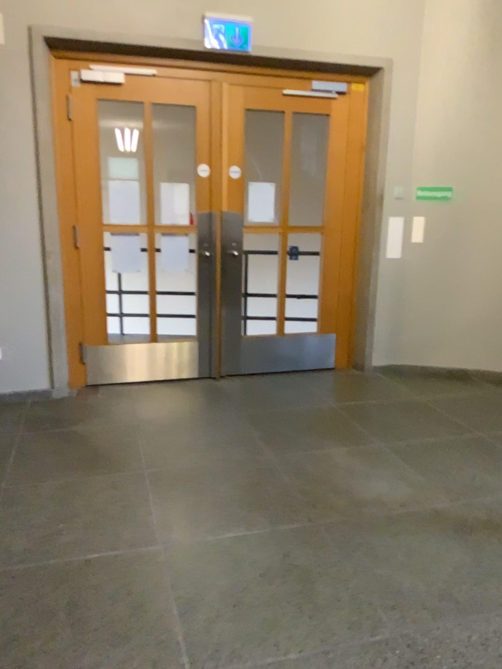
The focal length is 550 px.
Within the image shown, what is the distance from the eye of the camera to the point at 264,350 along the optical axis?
4.59 meters

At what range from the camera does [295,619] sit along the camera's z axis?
1877 millimetres

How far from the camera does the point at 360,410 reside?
12.6 ft

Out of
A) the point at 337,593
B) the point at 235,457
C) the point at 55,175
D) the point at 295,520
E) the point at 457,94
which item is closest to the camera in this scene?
the point at 337,593

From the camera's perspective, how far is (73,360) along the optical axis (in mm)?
4066

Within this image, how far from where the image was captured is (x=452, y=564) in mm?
2182

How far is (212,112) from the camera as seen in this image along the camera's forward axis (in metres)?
4.06

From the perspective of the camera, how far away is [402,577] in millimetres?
2100

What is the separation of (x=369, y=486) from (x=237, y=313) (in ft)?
6.61

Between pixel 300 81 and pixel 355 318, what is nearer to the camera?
pixel 300 81

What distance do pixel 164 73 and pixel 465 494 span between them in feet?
10.9

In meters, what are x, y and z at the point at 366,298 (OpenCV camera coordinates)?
(0.95, -0.24, 4.53)

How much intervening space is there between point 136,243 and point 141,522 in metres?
2.31

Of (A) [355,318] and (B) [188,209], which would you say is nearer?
(B) [188,209]

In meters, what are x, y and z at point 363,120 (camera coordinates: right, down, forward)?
(0.88, -1.61, 4.28)

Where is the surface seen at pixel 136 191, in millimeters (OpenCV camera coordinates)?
(-838, -1003, 4059)

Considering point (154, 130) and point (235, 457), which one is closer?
point (235, 457)

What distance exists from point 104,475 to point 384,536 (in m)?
1.41

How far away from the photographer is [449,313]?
4.59 meters

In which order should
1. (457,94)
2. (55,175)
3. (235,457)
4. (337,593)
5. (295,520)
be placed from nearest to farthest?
(337,593)
(295,520)
(235,457)
(55,175)
(457,94)

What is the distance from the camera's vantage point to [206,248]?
14.0 feet

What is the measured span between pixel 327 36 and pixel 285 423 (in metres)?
2.81

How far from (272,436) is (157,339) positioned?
55.4 inches
